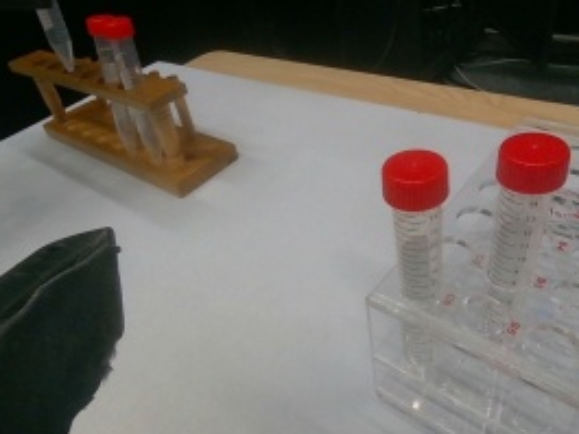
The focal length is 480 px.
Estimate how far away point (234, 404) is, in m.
0.237
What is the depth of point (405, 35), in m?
1.551
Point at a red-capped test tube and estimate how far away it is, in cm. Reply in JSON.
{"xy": [534, 155], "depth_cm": 14.5}
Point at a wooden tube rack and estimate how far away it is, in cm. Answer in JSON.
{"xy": [195, 153], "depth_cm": 40.8}
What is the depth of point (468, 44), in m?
1.935
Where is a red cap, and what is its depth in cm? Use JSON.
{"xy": [414, 171], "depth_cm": 14.8}
